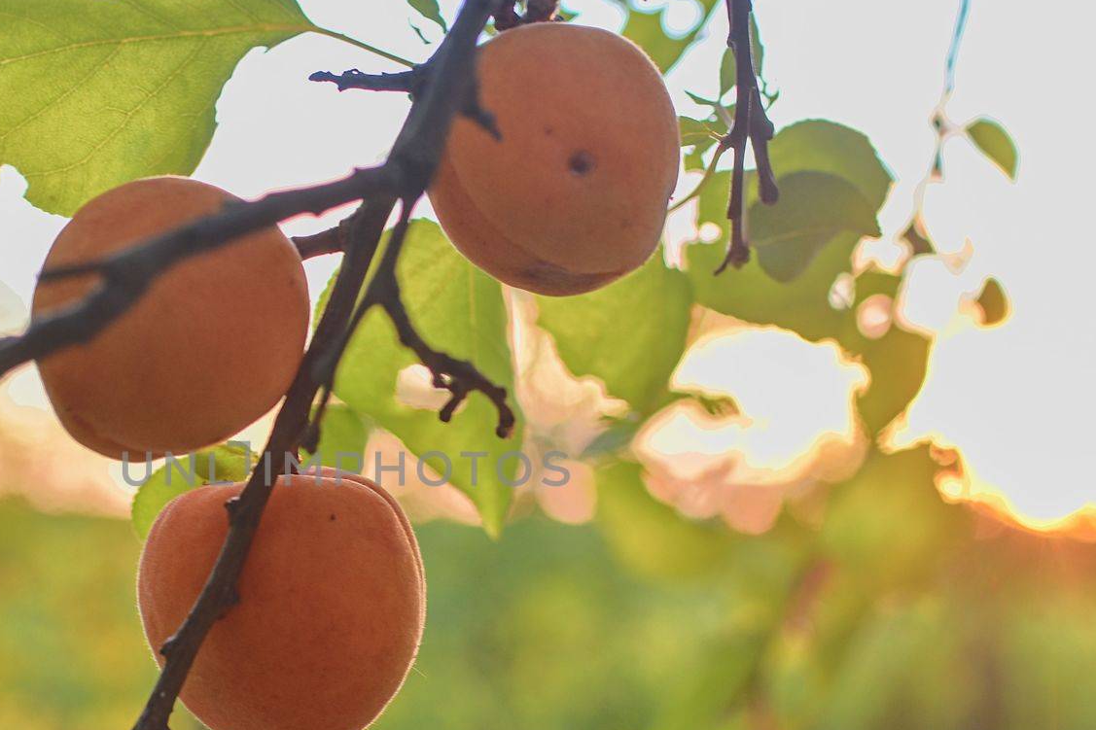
The depth at the thin twig near 371,80 is 287mm.
Taking its longest dimension, the thin twig near 371,80 measures about 16mm.
The distance separating the thin twig near 371,80 and the apricot near 293,608 is roughly 79mm.
A gripper closing on the apricot near 293,608 needs an opening of about 43mm.
